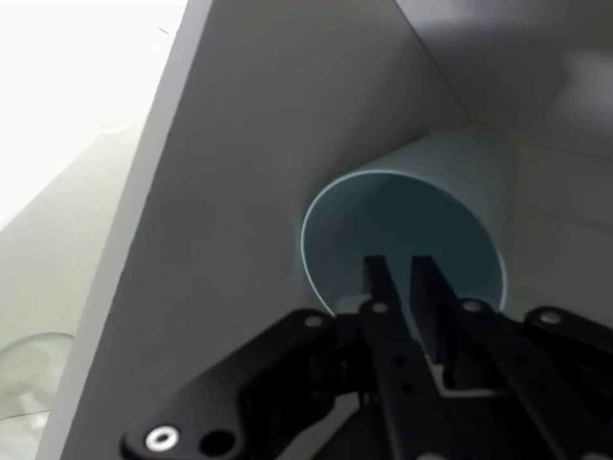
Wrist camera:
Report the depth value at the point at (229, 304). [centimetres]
Approx. 18.6 cm
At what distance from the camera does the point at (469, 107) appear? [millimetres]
Approx. 320 mm
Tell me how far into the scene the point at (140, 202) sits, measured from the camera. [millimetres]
Approx. 139 mm
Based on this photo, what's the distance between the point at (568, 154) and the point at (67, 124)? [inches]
Approx. 14.9 in
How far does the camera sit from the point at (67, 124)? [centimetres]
Approx. 36.5 cm
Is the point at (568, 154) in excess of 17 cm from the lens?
Yes
